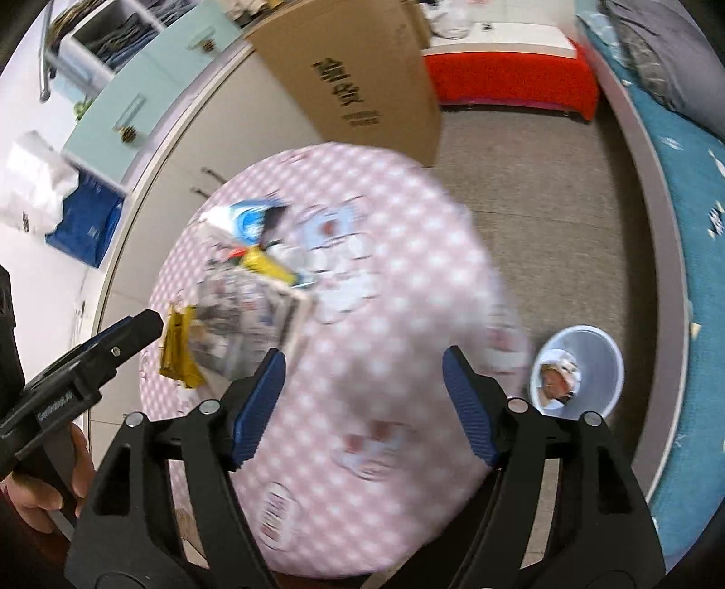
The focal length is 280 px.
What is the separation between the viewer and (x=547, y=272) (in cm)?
79.6

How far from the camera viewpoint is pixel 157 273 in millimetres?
605

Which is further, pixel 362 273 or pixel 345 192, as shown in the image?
pixel 345 192

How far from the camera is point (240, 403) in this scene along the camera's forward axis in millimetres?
74

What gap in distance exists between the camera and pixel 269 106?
32.79 inches

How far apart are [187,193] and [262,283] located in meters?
0.632

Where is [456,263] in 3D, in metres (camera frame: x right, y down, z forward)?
(0.073, -0.013, 0.216)

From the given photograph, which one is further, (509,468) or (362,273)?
(362,273)

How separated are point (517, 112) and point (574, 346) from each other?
1.104 meters

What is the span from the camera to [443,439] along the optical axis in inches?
6.85

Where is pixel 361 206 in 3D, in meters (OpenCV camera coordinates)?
(-0.003, -0.072, 0.274)

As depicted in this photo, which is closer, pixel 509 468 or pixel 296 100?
pixel 509 468

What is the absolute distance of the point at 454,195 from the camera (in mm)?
1032

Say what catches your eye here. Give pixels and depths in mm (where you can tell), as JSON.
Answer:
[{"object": "cardboard box", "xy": [362, 68], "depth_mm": 718}, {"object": "red bench", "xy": [507, 77], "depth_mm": 836}, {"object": "bin", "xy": [606, 363]}]

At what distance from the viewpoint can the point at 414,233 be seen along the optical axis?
0.241 metres

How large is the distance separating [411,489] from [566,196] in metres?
1.105

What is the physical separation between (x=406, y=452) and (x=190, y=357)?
248mm

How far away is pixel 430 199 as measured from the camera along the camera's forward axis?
24.6 cm
